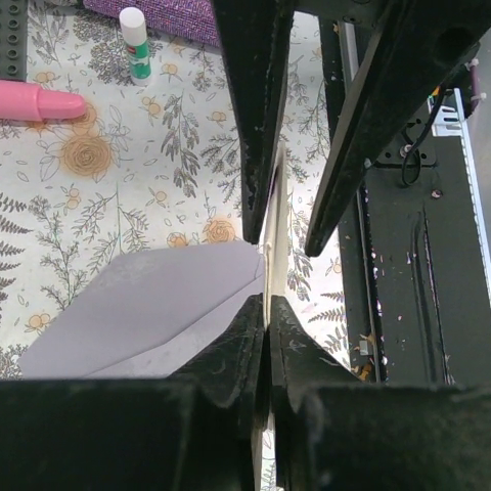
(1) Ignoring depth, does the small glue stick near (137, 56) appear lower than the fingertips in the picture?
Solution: no
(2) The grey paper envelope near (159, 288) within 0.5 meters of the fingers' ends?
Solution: yes
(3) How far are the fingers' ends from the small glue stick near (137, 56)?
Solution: around 32.3 centimeters
